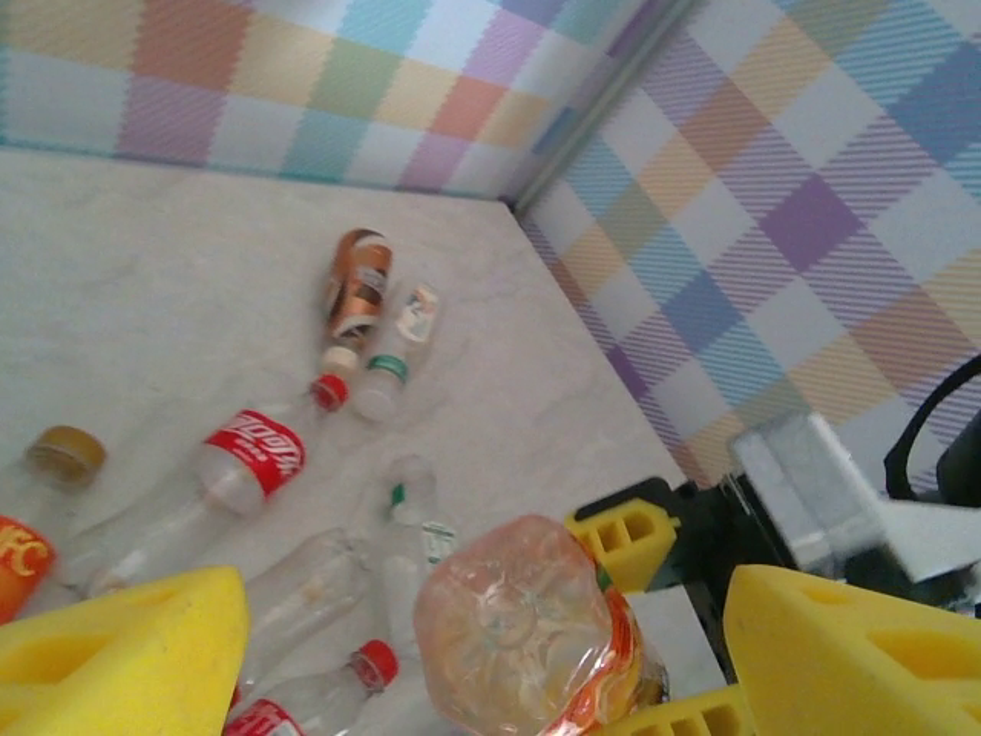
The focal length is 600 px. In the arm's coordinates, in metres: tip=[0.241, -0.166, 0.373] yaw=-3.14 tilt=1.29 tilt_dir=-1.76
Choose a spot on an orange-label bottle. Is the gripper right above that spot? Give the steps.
Orange-label bottle: pixel (25, 551)
Going straight down, the gripper lands: below the picture
Offset right in the picture ~ -0.096 m
Offset up in the picture ~ 0.114 m
Picture right, in the arm's axes = (cos(yaw), sin(yaw)) = (cos(-3.14), sin(-3.14)) = (-1.000, -0.002)
Picture up, in the arm's axes = (-sin(yaw), cos(yaw)) = (0.002, -1.000)
Move = offset right * picture right + offset up * picture up = -0.096 * (-1.000, -0.002) + 0.114 * (0.002, -1.000) = (0.096, -0.114) m
New position = tip + move = (0.241, -0.166) + (0.096, -0.114) = (0.337, -0.280) m
Length of the move = sqrt(0.096**2 + (-0.114)**2) = 0.149 m
Lined up (within 0.02 m)? 0.149 >= 0.02, so no
